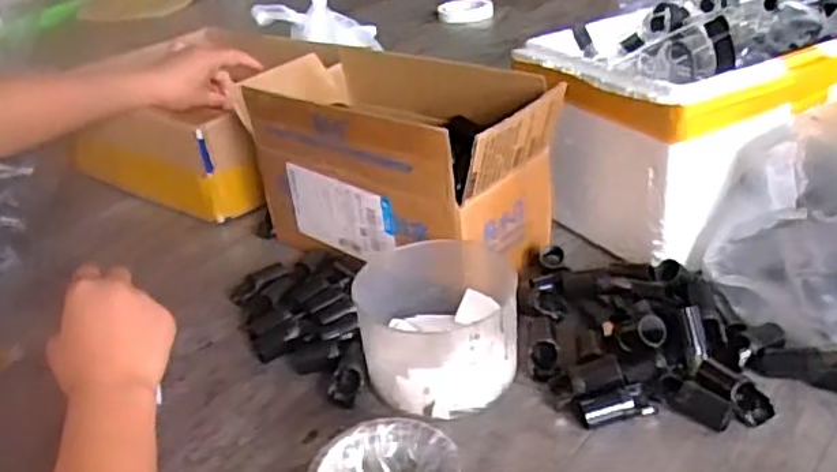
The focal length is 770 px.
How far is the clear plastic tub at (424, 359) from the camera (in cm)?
55.5
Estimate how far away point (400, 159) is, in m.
0.619
